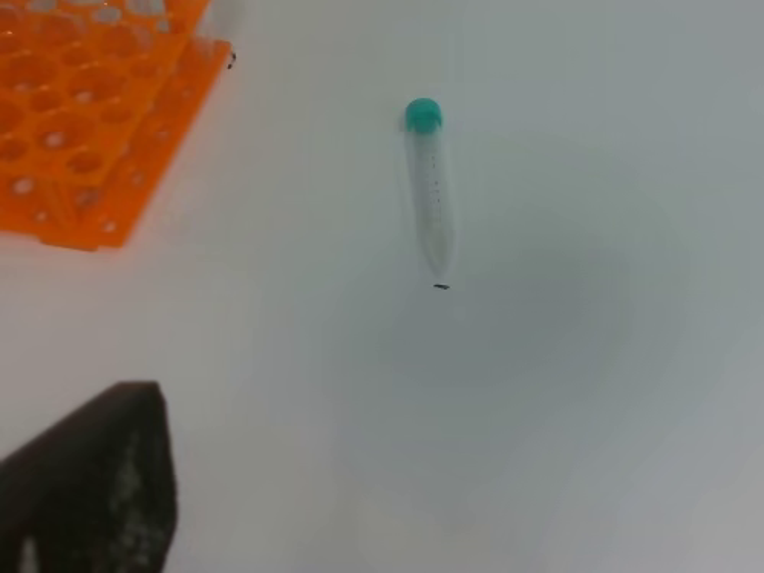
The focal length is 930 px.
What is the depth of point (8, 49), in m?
0.502
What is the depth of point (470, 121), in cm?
55.8
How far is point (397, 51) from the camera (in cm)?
59.7
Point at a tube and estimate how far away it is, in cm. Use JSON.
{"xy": [429, 190], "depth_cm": 51.9}
